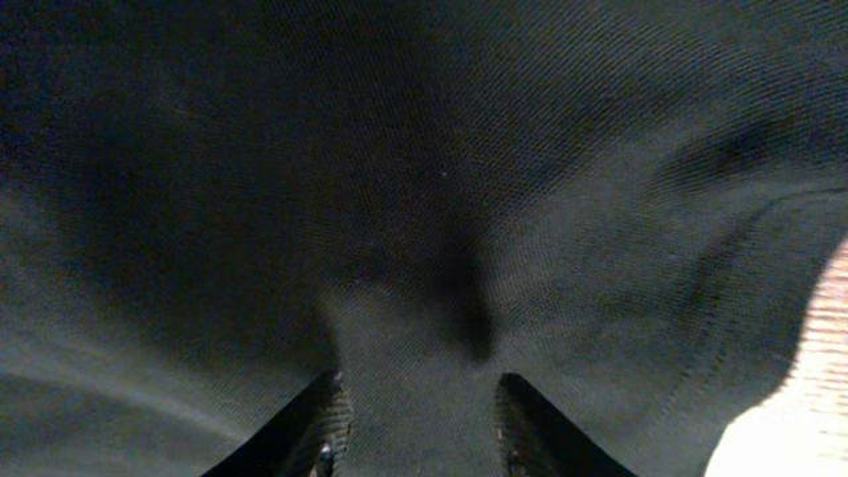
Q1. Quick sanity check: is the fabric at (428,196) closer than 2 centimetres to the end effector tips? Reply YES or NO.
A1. NO.

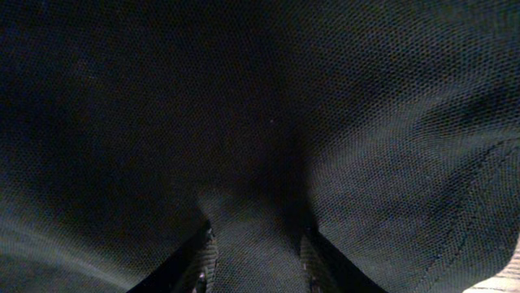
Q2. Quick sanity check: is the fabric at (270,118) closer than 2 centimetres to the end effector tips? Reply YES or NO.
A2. NO.

